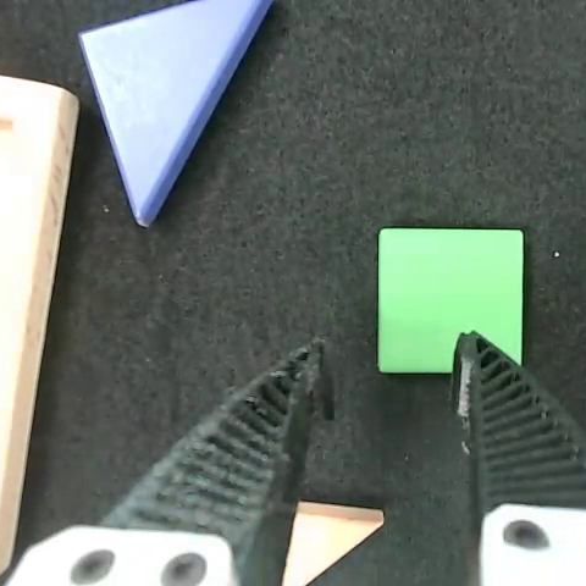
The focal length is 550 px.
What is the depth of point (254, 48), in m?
0.14
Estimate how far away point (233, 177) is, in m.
0.14
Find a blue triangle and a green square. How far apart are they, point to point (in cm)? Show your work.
Blue triangle: pixel (161, 66), depth: about 13.5 cm
Green square: pixel (449, 283), depth: about 13.6 cm
Gap across the image: about 8.8 cm
Depth gap = 13.6 - 13.5 = 0.1 cm
Distance = sqrt(gap across the image^2 + depth gap^2) = sqrt(8.8^2 + 0.1^2) = 8.8 cm
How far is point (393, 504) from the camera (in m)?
0.14
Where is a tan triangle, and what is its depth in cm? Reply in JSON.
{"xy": [327, 530], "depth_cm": 13.9}
